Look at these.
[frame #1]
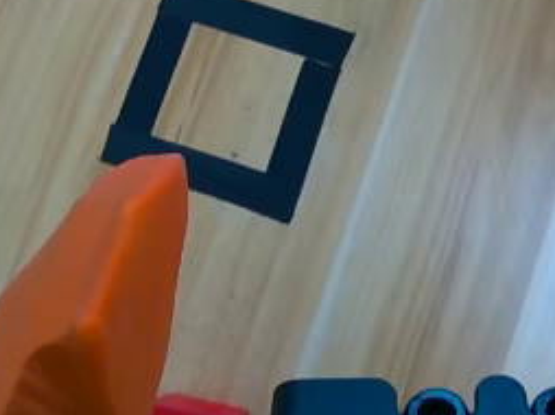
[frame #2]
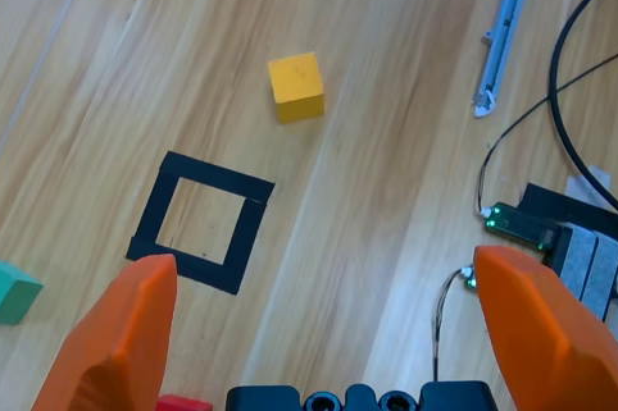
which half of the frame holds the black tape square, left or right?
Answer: left
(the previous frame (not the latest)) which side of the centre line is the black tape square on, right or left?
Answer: left
